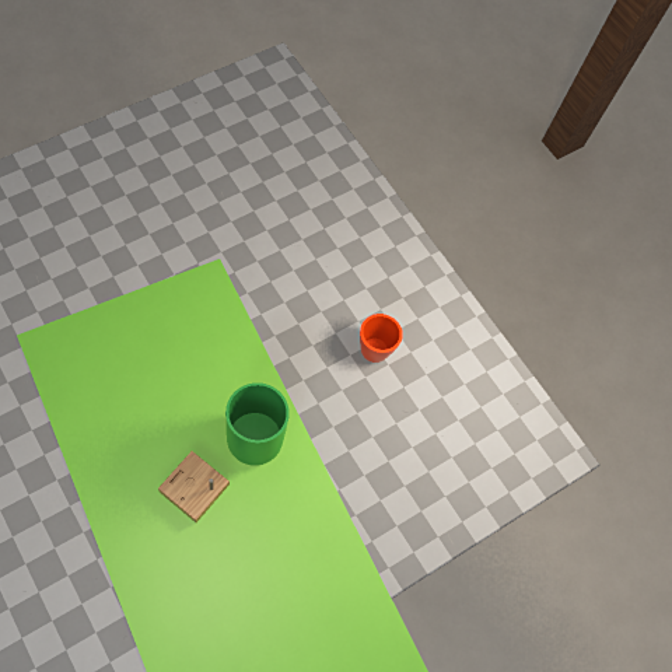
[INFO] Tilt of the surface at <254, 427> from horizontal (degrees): 0
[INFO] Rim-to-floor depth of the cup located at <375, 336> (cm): 5.7
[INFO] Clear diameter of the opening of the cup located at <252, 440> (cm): 7.5
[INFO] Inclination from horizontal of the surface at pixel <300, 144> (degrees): 0
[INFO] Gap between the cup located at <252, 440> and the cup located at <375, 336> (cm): 15.6
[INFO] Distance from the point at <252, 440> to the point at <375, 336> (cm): 29.1
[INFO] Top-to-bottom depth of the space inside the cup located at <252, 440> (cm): 10.5
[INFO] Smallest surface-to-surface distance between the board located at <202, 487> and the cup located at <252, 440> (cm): 3.4
